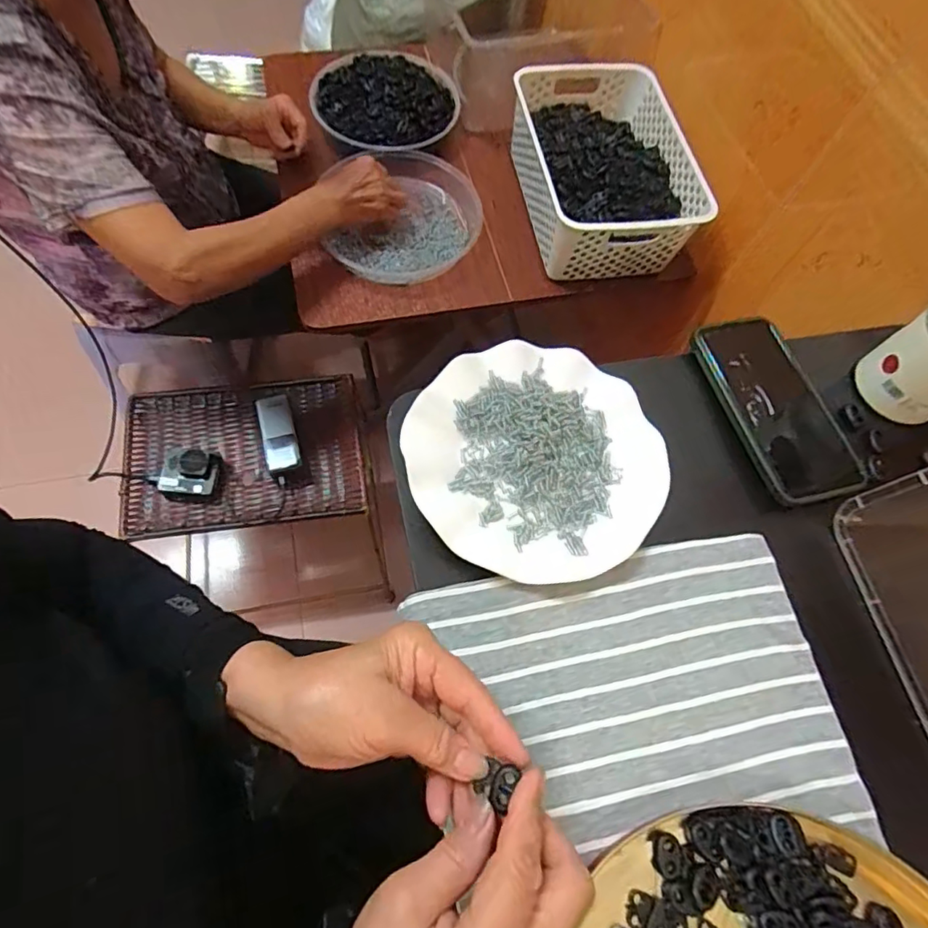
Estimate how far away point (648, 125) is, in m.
0.703
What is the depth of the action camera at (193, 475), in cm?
81.0
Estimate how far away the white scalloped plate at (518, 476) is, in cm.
39.3
